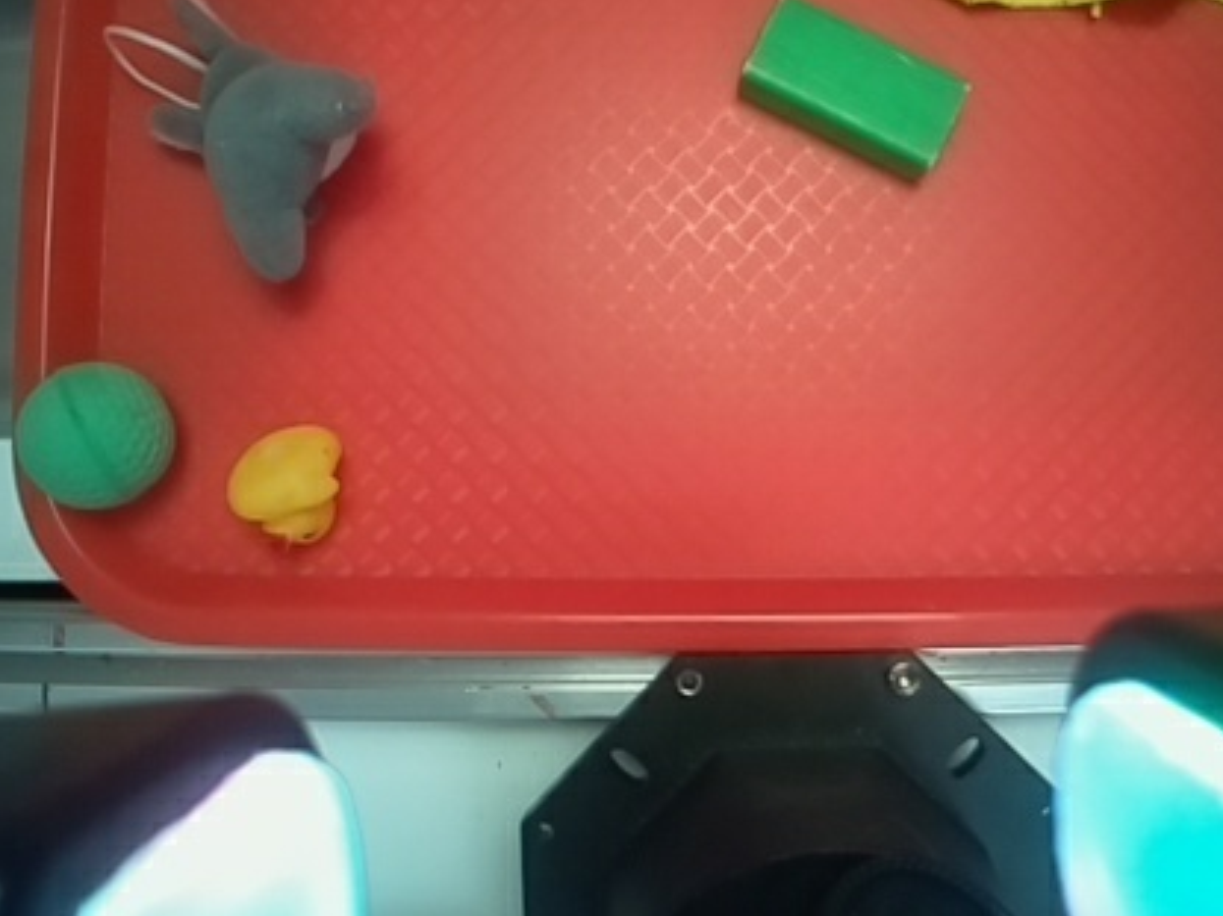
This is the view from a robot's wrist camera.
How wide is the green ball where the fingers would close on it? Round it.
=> 4 cm
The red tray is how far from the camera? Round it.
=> 28 cm
